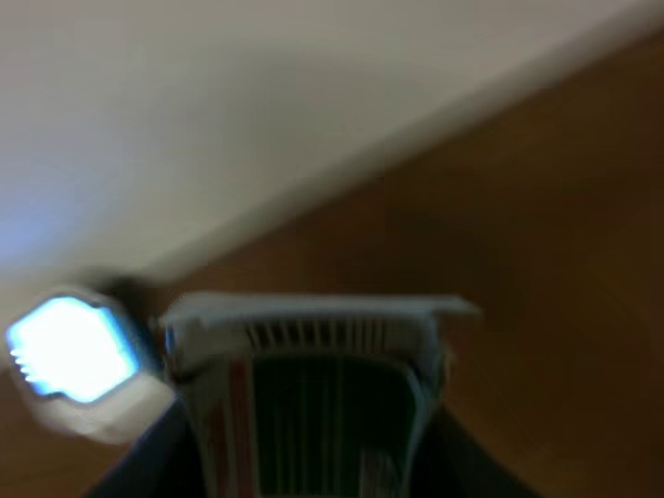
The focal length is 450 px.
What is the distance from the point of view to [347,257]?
46.4 cm

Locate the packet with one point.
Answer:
(310, 403)

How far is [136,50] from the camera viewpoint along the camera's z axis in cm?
28.1

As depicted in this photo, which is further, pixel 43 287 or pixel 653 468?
pixel 43 287

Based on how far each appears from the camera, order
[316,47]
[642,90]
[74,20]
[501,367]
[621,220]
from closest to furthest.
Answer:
[74,20]
[316,47]
[501,367]
[621,220]
[642,90]

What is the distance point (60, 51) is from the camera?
0.851 ft

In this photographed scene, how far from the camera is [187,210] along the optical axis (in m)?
0.418

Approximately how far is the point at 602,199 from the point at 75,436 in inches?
22.26

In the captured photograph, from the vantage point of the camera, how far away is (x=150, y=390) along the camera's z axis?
1.267 ft

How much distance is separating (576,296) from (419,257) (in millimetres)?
137

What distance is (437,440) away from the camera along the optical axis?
0.225ft

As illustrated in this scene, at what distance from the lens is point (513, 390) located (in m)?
0.388

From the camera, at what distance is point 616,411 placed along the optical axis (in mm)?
370

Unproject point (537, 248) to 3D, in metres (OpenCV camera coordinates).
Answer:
(0.190, -0.001, 0.436)

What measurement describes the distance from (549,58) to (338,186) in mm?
265

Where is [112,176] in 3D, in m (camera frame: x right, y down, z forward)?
(-0.176, -0.058, 0.345)

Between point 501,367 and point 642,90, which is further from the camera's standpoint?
point 642,90

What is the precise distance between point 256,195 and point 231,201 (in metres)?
0.028
